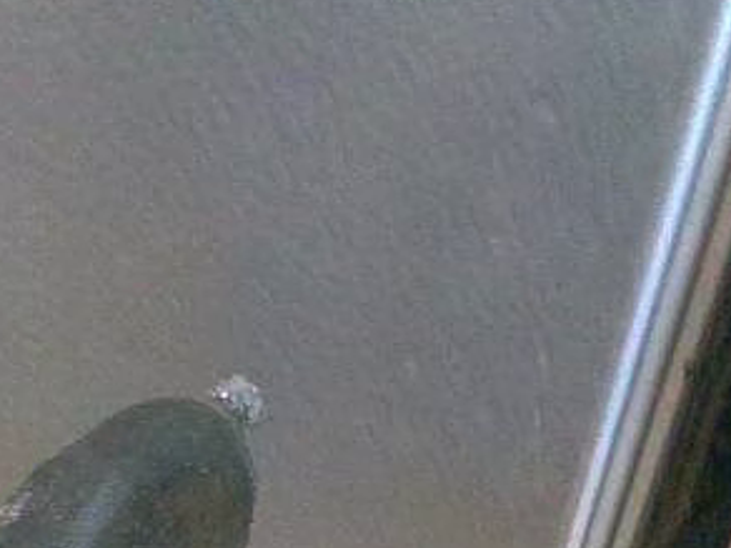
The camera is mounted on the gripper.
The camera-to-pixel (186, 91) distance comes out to 15.3 cm.
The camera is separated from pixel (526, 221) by 14.7 cm.
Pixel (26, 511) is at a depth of 7.4 cm.
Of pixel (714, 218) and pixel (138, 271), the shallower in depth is pixel (714, 218).
